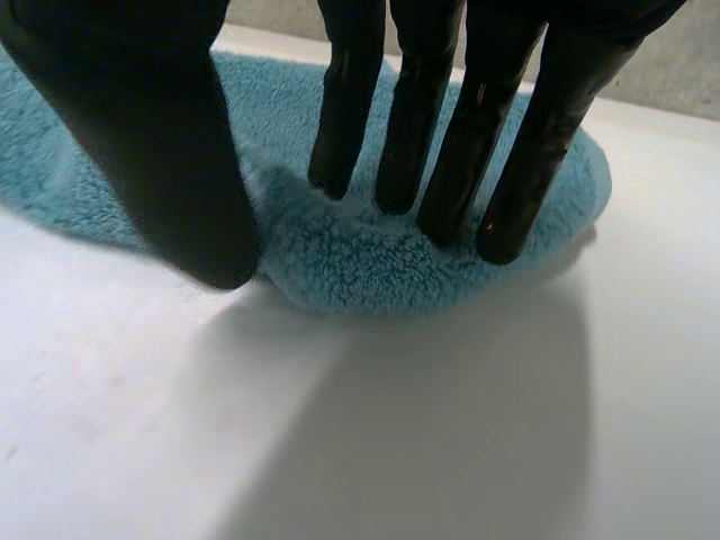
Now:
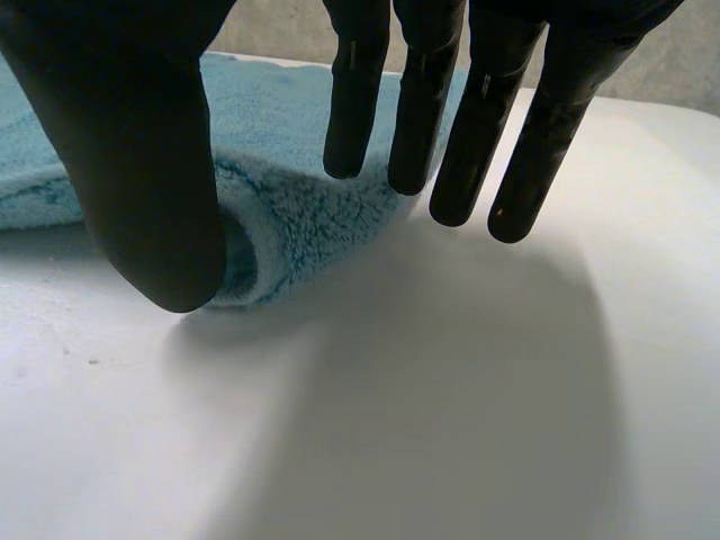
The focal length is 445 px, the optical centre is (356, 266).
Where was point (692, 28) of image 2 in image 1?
out of view
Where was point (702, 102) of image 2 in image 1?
out of view
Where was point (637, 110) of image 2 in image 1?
out of view
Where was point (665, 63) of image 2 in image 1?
out of view
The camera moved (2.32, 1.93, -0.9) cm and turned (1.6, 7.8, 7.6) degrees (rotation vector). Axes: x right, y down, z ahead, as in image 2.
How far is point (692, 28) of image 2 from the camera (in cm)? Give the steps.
Match in image 1: out of view, so can't triangulate
Depth: about 51.2 cm
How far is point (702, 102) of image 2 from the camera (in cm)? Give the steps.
Match in image 1: out of view, so can't triangulate
Depth: about 54.4 cm
